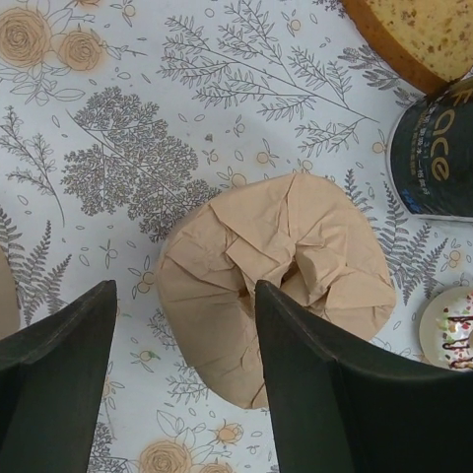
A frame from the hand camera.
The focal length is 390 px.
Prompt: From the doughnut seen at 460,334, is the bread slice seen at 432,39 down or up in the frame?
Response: up

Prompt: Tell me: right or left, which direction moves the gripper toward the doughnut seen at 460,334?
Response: right

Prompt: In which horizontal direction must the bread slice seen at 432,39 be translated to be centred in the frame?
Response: left

